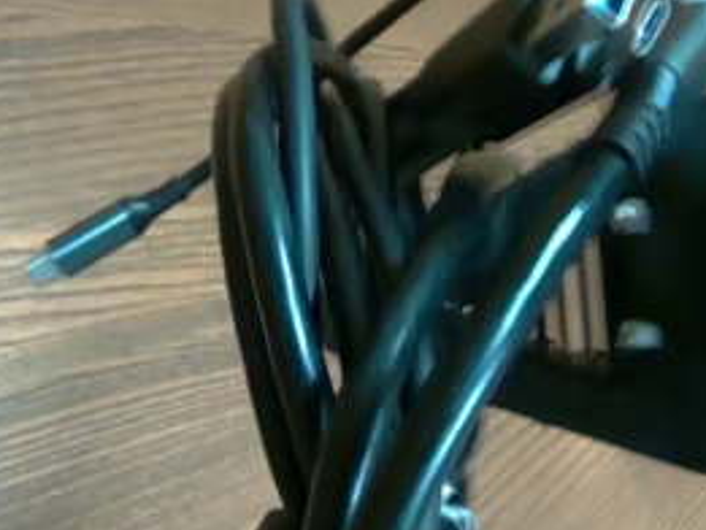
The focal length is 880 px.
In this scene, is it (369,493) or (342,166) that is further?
(342,166)

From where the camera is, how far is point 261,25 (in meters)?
0.601

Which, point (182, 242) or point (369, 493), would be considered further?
point (182, 242)

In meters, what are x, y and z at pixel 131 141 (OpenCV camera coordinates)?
(-0.118, -0.066, 0.474)

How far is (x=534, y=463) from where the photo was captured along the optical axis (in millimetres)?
609

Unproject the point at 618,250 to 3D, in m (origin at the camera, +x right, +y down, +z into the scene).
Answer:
(0.048, -0.003, 0.156)

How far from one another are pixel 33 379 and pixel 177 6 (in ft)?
0.889

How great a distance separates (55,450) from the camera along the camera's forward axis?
0.371 m

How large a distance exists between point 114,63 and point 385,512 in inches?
17.76

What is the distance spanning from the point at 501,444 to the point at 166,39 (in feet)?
1.113

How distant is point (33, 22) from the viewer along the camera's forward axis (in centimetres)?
46.0

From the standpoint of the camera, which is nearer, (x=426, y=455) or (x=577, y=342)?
(x=426, y=455)

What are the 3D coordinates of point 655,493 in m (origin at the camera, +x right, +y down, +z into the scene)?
(0.247, 0.186, 0.711)

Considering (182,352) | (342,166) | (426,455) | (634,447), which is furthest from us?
(182,352)

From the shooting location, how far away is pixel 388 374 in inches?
3.40

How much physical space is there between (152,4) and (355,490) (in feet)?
1.636

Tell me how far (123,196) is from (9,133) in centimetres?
6.2

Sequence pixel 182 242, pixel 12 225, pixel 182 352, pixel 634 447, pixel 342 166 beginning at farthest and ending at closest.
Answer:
1. pixel 182 242
2. pixel 182 352
3. pixel 12 225
4. pixel 634 447
5. pixel 342 166

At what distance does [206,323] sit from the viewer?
0.457 metres

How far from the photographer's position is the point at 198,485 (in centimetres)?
41.3

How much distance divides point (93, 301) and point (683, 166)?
0.320m

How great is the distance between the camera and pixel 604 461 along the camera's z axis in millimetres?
673

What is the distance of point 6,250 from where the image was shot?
1.295 ft
